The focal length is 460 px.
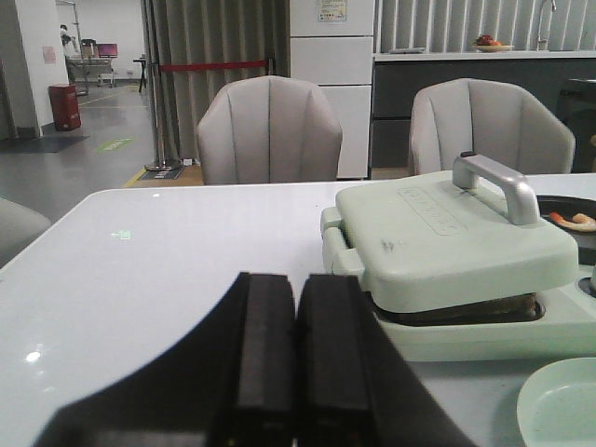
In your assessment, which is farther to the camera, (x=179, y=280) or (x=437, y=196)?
(x=179, y=280)

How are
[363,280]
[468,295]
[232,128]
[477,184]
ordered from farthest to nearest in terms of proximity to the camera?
[232,128]
[477,184]
[363,280]
[468,295]

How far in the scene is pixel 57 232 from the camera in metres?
0.703

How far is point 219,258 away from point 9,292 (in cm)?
24.3

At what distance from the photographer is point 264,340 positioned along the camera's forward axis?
88 mm

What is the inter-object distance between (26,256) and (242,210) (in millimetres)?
322

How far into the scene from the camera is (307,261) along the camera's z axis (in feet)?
1.967

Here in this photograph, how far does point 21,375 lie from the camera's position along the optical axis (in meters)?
0.397

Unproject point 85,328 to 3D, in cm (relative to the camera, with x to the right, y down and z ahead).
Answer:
(-21.6, 12.7, 46.4)

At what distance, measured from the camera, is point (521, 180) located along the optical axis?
0.389 metres

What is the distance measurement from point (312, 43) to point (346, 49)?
0.775ft

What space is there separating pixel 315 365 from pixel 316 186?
837mm

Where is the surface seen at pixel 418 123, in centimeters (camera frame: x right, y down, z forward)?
(34.3, -22.8, 131.1)

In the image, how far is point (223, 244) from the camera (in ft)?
2.145

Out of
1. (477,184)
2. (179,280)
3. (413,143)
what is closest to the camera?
(477,184)

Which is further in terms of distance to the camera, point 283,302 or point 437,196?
point 437,196

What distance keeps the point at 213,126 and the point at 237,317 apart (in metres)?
1.457

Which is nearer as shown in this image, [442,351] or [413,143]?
[442,351]

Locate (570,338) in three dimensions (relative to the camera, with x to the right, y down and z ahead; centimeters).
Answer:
(21.6, 10.8, 36.6)

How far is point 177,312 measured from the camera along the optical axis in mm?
489

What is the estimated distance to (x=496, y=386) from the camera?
37.7 cm

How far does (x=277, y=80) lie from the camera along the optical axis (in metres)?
1.616

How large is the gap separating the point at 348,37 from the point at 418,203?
2819 millimetres
